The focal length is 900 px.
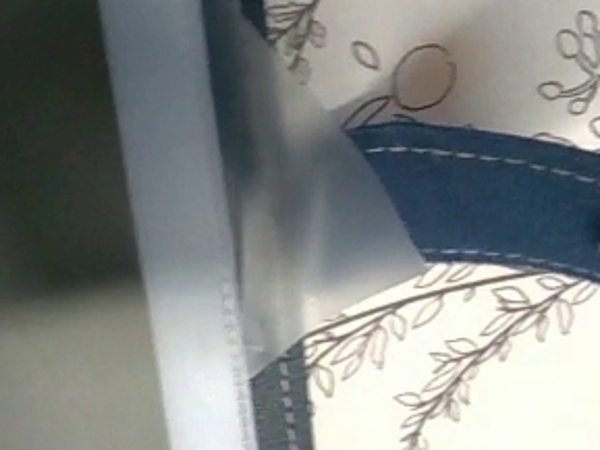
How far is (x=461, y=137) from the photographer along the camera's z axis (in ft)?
0.366

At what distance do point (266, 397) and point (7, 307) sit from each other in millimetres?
44

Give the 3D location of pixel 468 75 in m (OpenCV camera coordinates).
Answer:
(0.021, -0.020, 0.120)

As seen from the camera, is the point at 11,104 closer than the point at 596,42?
Yes

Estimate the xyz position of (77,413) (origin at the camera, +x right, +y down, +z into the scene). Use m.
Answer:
(-0.025, 0.021, 0.101)

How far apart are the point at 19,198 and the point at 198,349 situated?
2.8 cm

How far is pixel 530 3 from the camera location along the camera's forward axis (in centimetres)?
11.9

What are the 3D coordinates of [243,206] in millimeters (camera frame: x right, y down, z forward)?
(-7, -2, 108)

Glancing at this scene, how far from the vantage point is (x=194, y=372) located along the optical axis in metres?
0.104

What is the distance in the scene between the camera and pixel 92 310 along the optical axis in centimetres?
9.6

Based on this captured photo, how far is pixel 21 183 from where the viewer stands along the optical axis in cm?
8.6

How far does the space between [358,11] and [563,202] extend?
33 millimetres

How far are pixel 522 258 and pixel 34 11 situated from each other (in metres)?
0.069

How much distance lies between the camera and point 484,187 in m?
0.112

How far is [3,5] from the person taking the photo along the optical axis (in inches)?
3.07

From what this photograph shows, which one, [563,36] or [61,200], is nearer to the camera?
[61,200]

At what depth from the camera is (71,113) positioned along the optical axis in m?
0.084

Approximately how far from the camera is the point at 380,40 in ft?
0.367

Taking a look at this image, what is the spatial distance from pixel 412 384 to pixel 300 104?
5.3 cm
